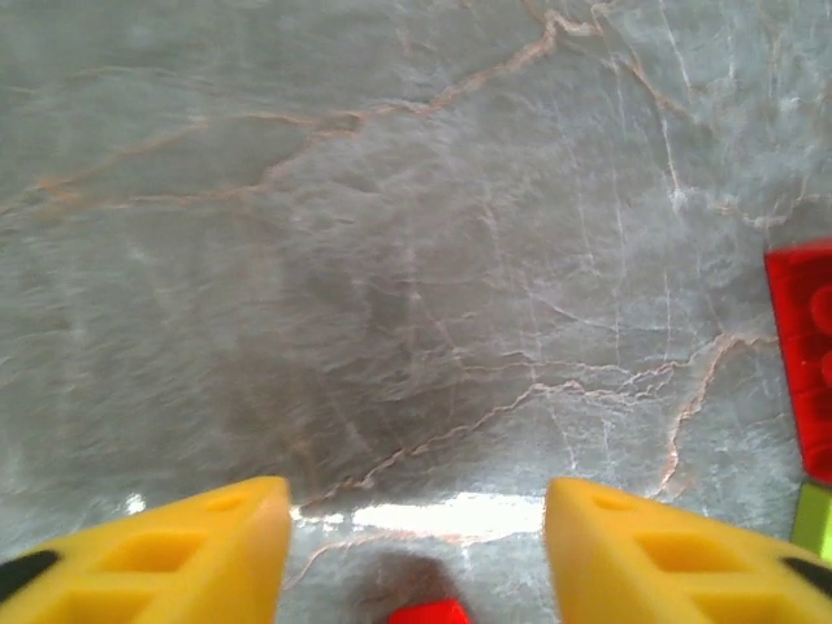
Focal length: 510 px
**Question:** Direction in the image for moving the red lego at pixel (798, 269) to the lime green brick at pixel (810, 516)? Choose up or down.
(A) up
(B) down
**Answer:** B

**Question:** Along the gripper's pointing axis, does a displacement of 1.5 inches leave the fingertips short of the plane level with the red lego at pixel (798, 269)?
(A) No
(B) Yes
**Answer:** B

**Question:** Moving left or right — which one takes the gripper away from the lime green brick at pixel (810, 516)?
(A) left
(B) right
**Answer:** A

